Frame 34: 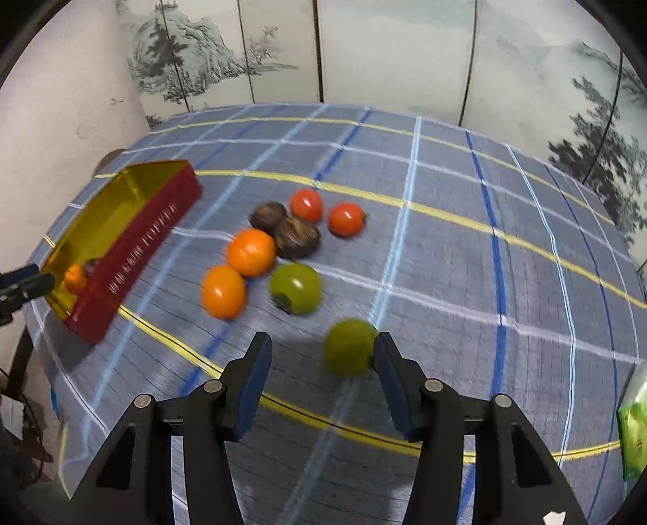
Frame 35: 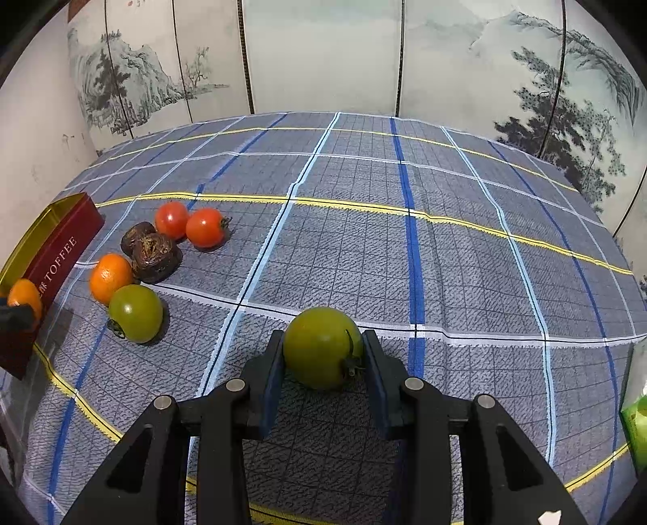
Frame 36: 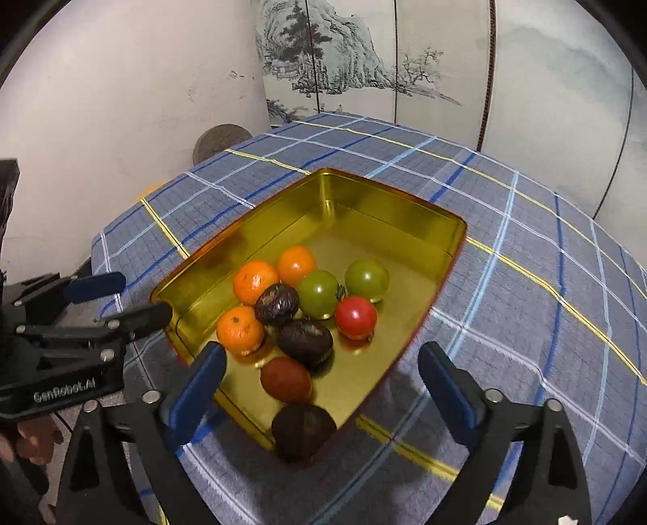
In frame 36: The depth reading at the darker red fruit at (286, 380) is 5.7 in.
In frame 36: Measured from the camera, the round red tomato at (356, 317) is 6.7 in away.
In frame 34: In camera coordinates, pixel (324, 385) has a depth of 5.9 in.
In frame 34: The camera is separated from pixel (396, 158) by 12.0 in.
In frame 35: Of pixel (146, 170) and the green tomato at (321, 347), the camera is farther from pixel (146, 170).
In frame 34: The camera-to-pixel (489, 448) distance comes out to 1.9 in.
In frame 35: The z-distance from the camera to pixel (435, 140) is 12.8 in.
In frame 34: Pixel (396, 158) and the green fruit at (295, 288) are 10.0 in apart.
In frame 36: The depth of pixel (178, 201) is 14.1 in.
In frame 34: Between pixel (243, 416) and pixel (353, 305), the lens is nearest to pixel (243, 416).
